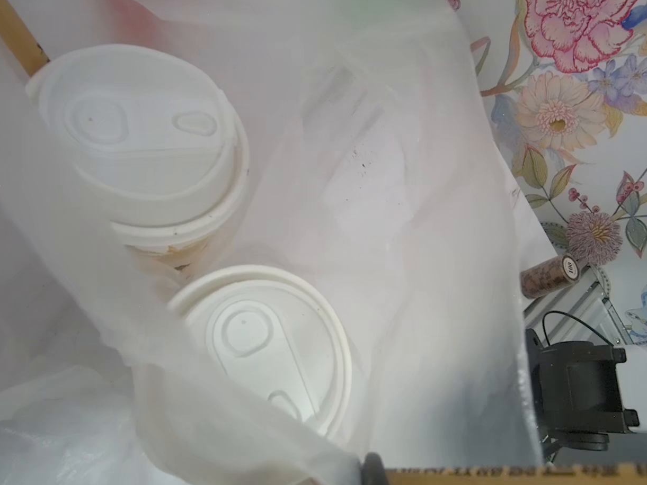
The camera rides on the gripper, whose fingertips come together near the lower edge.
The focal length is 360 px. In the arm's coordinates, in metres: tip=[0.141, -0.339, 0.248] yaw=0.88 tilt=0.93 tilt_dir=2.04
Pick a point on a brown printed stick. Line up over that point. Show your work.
Brown printed stick: pixel (630, 475)
Spot straight below the gripper: (225, 436)
Gap right in the image ~ 0.029 m
Gap up in the image ~ 0.004 m
Image right, in the arm's axes = (cos(yaw), sin(yaw)) = (cos(0.88), sin(0.88)) = (0.637, 0.771)
Image up, in the arm's axes = (-sin(yaw), cos(yaw)) = (-0.771, 0.637)
Move = gap right * image right + gap up * image up = 0.029 * (0.637, 0.771) + 0.004 * (-0.771, 0.637) = (0.015, 0.025) m
Goal = tip + move = (0.141, -0.339) + (0.015, 0.025) = (0.156, -0.314) m
Length of the move = sqrt(0.015**2 + 0.025**2) = 0.029 m
Lined up to begin with (within 0.02 m)? 0.029 >= 0.02, so no
